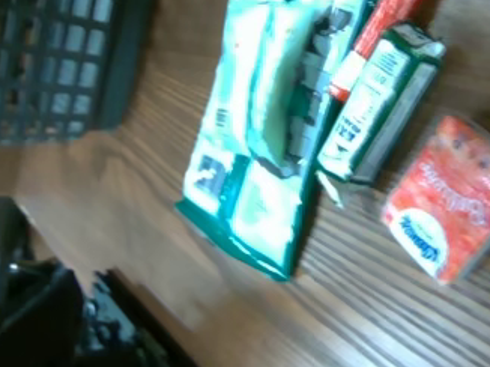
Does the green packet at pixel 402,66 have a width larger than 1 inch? yep
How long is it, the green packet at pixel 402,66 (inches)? I'd put the green packet at pixel 402,66 at 4.4 inches.
